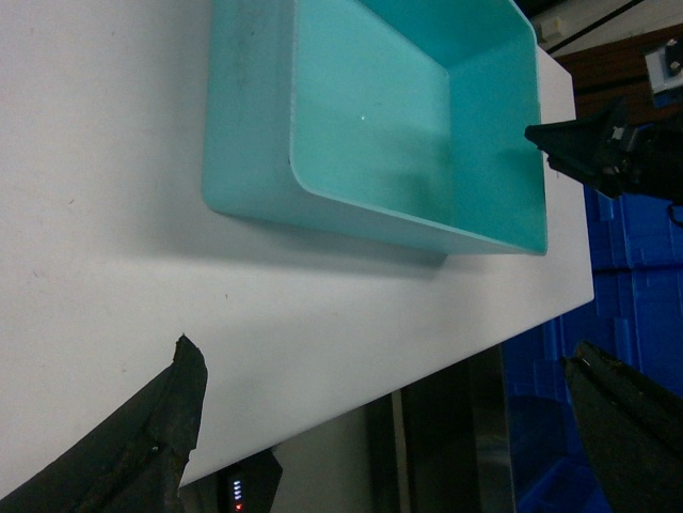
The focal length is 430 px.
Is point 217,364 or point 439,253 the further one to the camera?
point 439,253

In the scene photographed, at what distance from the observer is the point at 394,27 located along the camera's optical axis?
16.32 inches

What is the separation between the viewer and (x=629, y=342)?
1001 millimetres

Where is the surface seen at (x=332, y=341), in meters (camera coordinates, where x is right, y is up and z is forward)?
(-0.014, -0.057, 0.330)

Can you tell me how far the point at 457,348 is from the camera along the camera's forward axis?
0.46m

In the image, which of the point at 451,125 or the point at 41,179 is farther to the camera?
the point at 451,125

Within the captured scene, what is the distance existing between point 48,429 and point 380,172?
0.977ft

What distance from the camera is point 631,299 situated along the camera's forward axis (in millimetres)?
1007

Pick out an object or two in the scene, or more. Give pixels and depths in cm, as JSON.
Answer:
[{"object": "tub", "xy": [384, 119], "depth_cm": 39.8}]

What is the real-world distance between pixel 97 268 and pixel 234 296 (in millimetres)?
79

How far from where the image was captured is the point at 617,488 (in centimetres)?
8.3

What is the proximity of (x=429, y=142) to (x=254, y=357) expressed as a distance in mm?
291

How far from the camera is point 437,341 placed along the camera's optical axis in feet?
1.43

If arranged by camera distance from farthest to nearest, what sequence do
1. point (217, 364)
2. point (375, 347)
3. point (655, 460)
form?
point (375, 347) > point (217, 364) > point (655, 460)

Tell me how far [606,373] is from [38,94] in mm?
256

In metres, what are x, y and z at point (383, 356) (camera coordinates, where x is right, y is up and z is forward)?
(0.028, -0.078, 0.373)

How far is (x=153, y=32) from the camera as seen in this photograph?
0.25m

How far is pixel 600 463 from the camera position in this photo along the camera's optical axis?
0.09m
